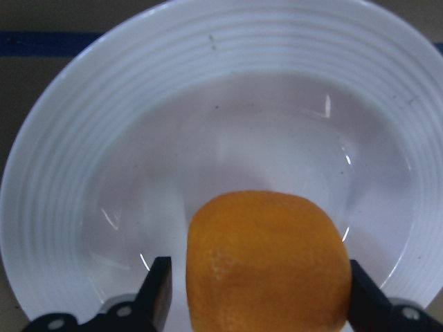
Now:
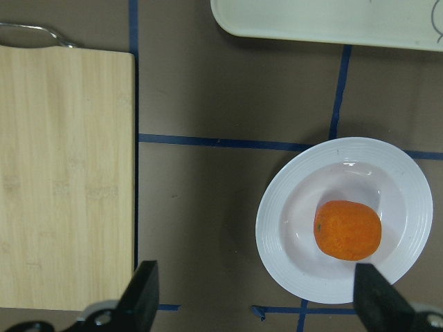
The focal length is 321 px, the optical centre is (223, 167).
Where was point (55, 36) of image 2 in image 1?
out of view
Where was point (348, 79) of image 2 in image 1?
out of view
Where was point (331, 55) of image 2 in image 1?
out of view
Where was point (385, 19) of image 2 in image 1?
out of view
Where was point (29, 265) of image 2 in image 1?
out of view
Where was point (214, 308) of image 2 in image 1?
out of view
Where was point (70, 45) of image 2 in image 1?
out of view
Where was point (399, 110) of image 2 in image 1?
out of view
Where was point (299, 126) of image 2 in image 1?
out of view
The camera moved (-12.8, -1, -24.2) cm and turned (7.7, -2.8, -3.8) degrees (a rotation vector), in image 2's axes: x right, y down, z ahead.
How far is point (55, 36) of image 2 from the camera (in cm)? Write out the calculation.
Same point in image 1: out of view, so can't triangulate
Estimated depth ~ 34.4 cm
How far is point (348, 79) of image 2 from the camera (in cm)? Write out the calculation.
Same point in image 1: out of view, so can't triangulate
Estimated depth ~ 38.0 cm
